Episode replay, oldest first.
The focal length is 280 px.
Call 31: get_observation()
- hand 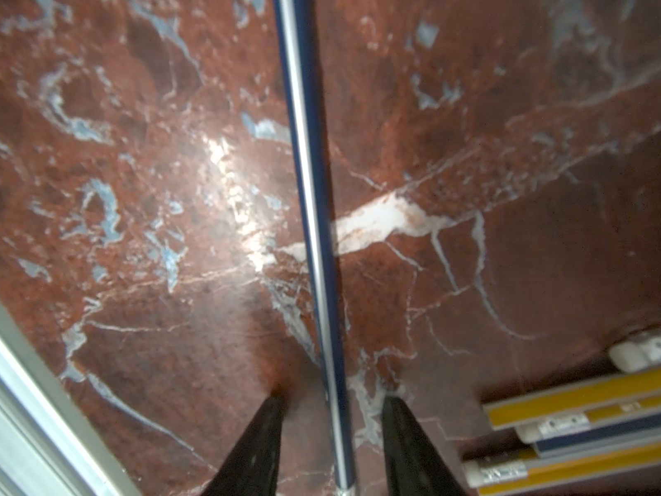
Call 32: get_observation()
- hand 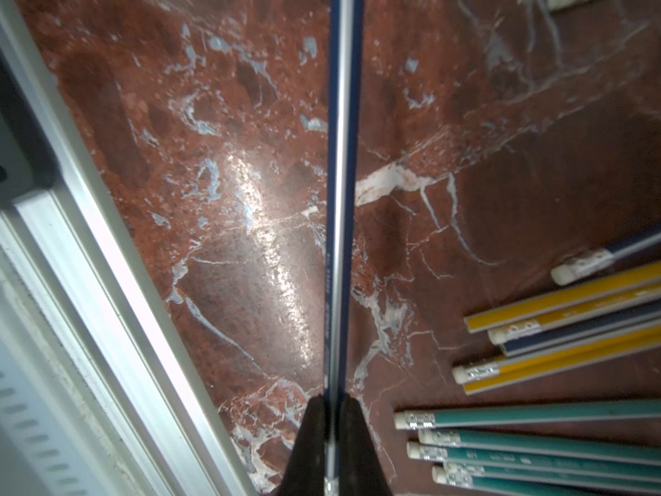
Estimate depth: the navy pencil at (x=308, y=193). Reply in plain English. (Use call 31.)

The estimated depth of the navy pencil at (x=308, y=193) from the camera is 2.8 inches.

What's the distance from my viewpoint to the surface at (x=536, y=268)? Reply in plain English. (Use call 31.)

Seen from the camera, the surface at (x=536, y=268) lies at a depth of 3.0 inches.

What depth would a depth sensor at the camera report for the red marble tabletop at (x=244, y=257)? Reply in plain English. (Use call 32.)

Seen from the camera, the red marble tabletop at (x=244, y=257) lies at a depth of 5.1 inches.

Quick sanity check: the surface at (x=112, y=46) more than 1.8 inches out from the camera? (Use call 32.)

yes

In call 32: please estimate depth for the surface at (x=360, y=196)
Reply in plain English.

The camera is separated from the surface at (x=360, y=196) by 4.6 inches.

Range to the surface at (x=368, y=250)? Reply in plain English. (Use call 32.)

In camera coordinates, the surface at (x=368, y=250) has a depth of 4.9 inches.

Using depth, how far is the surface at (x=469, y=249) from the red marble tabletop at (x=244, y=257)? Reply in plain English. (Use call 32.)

From the surface at (x=469, y=249) to the red marble tabletop at (x=244, y=257) it is 3.9 inches.

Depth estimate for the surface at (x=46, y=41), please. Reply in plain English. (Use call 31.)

The depth of the surface at (x=46, y=41) is 2.5 inches.

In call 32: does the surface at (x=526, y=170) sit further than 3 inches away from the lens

yes

